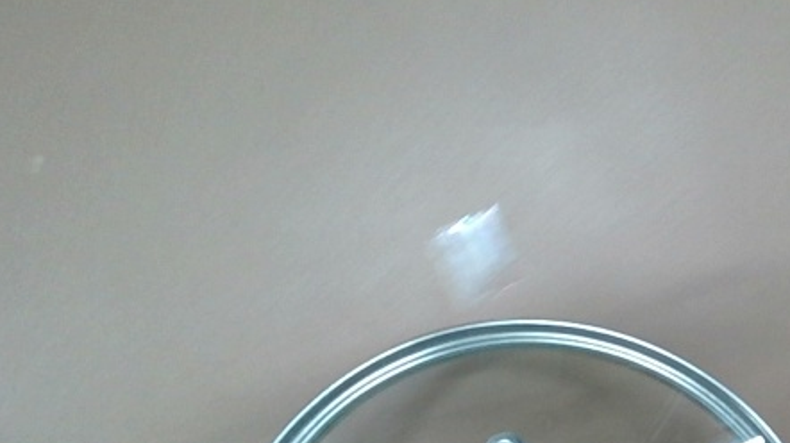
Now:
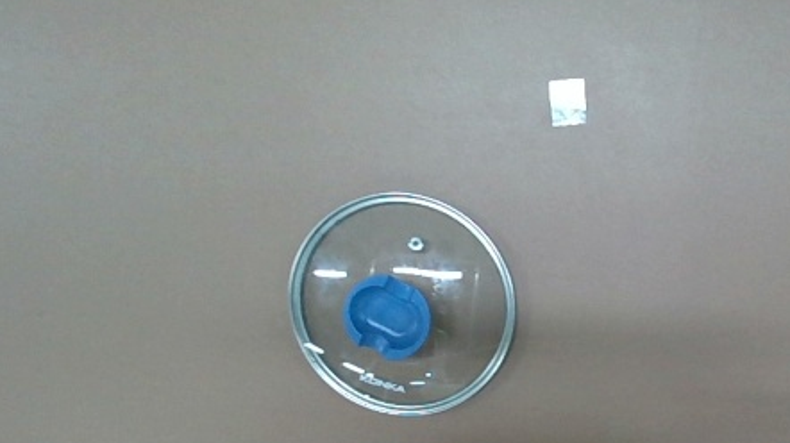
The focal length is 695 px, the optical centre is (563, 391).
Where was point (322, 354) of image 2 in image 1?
out of view
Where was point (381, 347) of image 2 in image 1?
out of view
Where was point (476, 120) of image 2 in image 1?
[326, 342]
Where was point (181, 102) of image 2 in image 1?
out of view
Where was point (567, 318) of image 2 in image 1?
out of view
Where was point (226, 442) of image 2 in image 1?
out of view
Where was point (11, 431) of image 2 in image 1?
out of view
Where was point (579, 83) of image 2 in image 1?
[490, 212]
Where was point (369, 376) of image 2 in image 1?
out of view
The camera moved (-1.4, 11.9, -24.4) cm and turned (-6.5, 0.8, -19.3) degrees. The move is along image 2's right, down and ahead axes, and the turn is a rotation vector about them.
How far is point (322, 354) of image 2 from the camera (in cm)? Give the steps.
In image 1: out of view, so can't triangulate
Estimated depth ~ 54.1 cm
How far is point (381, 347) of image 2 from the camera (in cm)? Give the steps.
In image 1: out of view, so can't triangulate
Estimated depth ~ 48.4 cm
